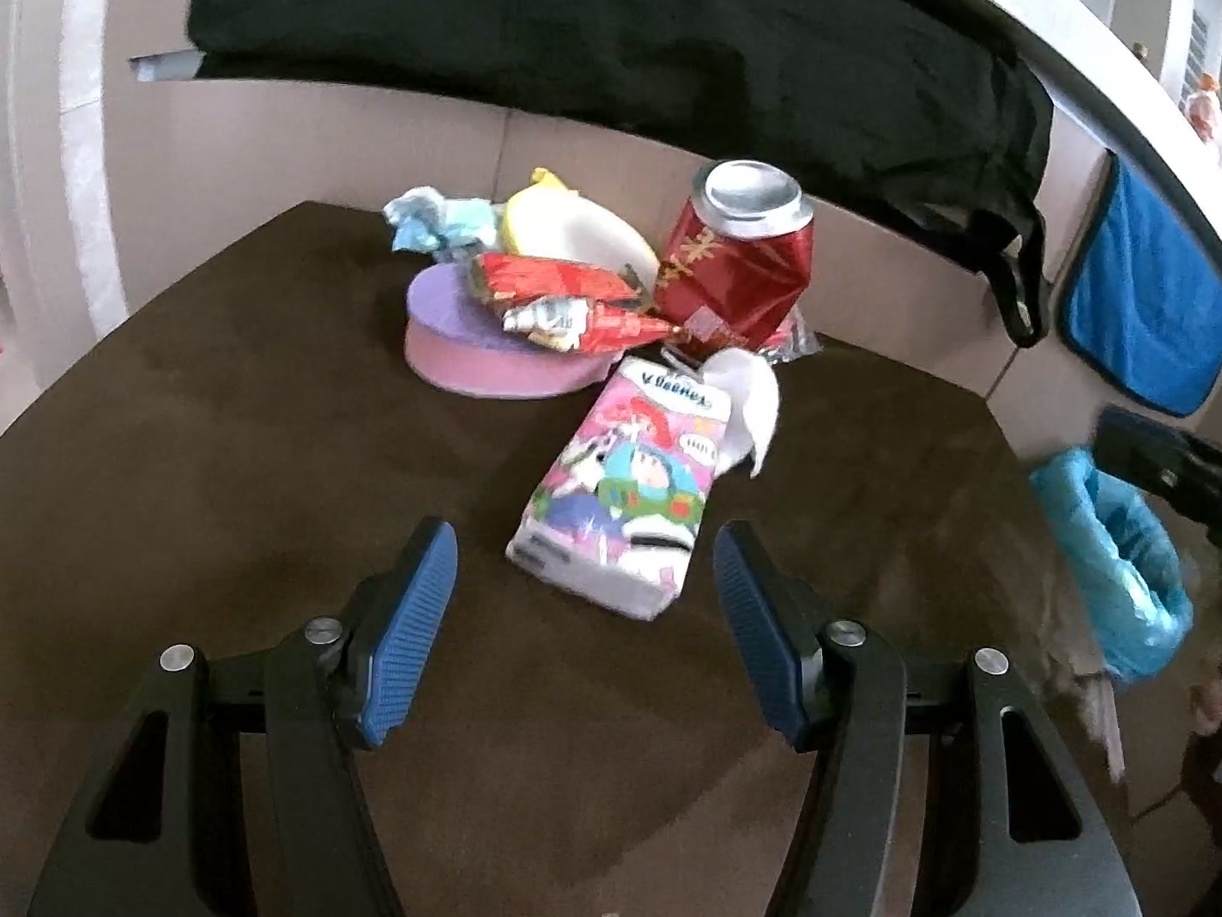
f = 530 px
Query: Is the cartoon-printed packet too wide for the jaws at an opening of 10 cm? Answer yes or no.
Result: No.
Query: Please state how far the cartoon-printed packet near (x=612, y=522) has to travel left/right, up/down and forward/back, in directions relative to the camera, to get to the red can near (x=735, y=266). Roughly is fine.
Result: Right: 7 cm, then up: 10 cm, then forward: 9 cm.
